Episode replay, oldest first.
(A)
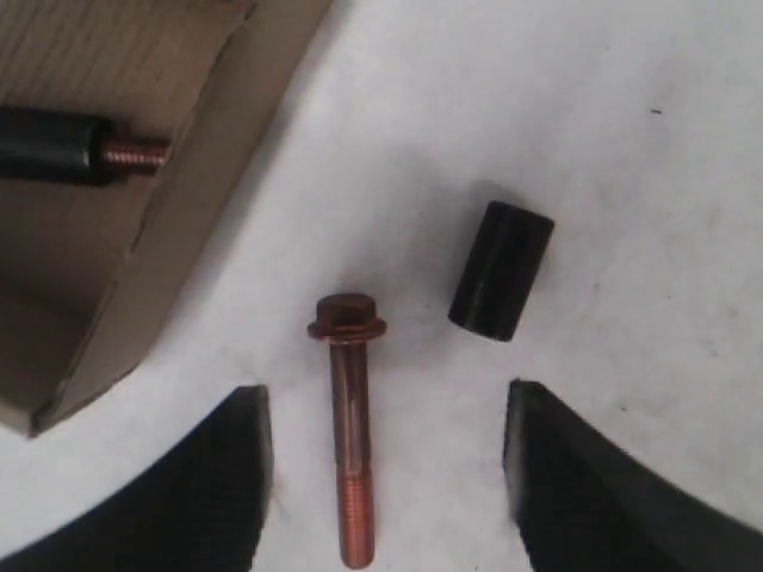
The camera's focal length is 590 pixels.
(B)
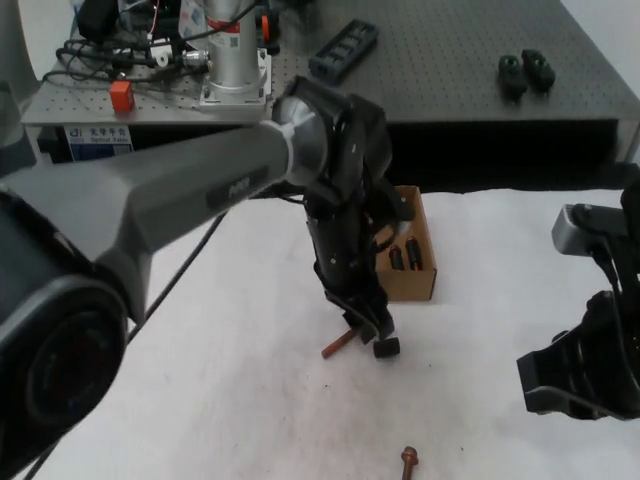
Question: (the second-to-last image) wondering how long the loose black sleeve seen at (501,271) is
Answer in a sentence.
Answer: The estimated length of the loose black sleeve seen at (501,271) is 3.2 cm.

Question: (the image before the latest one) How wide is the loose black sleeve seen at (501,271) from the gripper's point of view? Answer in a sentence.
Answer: In reality, the loose black sleeve seen at (501,271) is 1.7 cm wide.

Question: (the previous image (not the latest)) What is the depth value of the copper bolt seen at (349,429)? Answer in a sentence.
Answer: The camera is separated from the copper bolt seen at (349,429) by 14.8 cm.

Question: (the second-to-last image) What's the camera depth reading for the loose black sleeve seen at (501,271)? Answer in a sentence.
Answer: The photo places the loose black sleeve seen at (501,271) at a depth of 14.2 cm.

